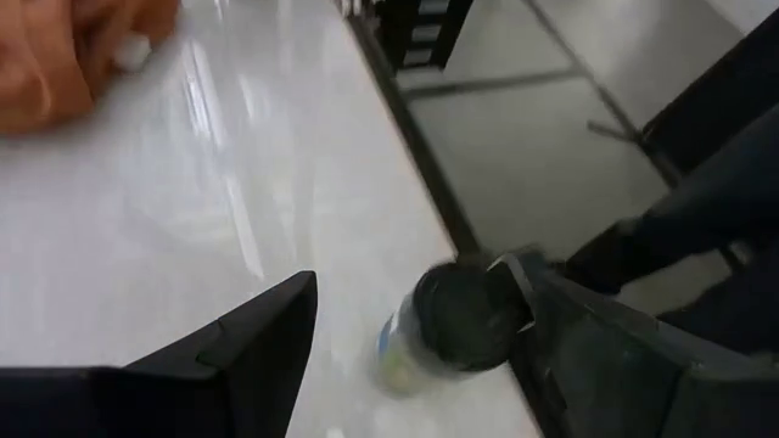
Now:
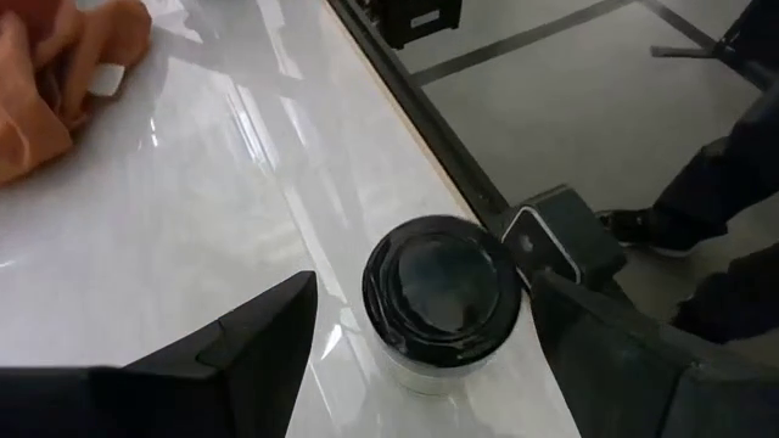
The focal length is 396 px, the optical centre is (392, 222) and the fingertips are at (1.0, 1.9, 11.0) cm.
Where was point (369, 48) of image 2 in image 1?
[374, 65]
